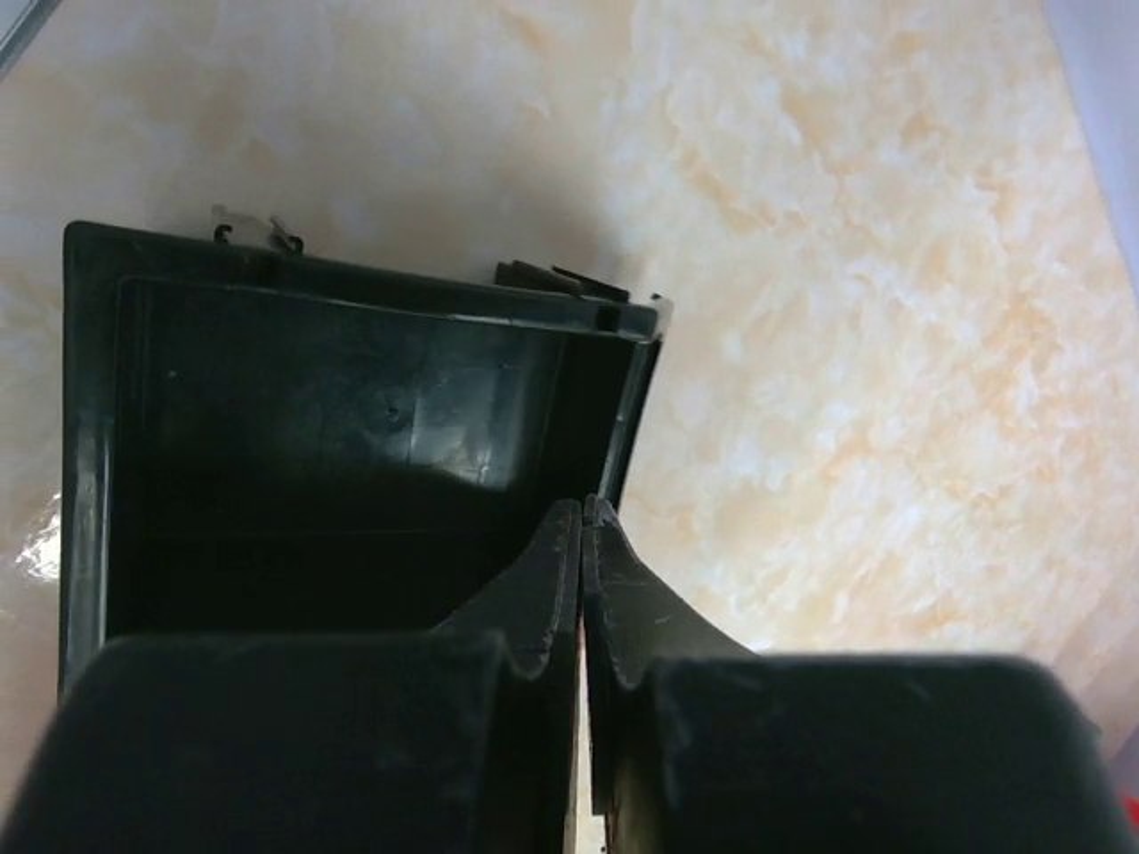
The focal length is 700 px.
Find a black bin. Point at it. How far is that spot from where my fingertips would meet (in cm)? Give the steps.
Where the fingertips would meet: at (583, 518), depth ≈ 14.9 cm
Black bin: at (314, 445), depth ≈ 24.6 cm
Forward = object depth − fingertip depth = 24.6 − 14.9 = 9.7 cm
Right of the fingertips ≈ -9.5 cm
Down from the fingertips ≈ -1.3 cm
Distance = √(forward² + right² + down²) = √(9.7² + (-9.5)² + (-1.3)²) = 13.6 cm
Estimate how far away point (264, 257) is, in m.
0.15
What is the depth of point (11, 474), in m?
0.21
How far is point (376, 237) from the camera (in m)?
0.23
